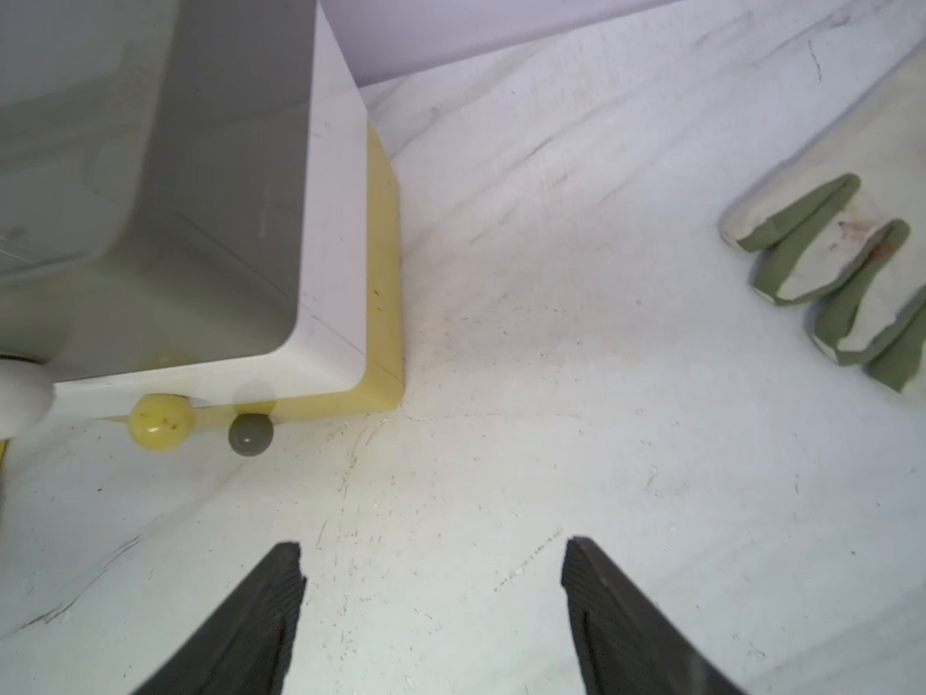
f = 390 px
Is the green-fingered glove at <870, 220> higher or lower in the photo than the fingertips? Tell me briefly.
The green-fingered glove at <870, 220> is higher in the photo.
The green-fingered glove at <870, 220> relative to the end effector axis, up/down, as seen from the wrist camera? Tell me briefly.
Target offset 41 millimetres up.
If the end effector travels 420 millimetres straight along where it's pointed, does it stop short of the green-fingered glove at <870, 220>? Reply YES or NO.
NO
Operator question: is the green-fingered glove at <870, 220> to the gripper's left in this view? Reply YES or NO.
NO
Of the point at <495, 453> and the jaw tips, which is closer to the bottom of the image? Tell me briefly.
The jaw tips are closer to the bottom edge than the point at <495, 453>.
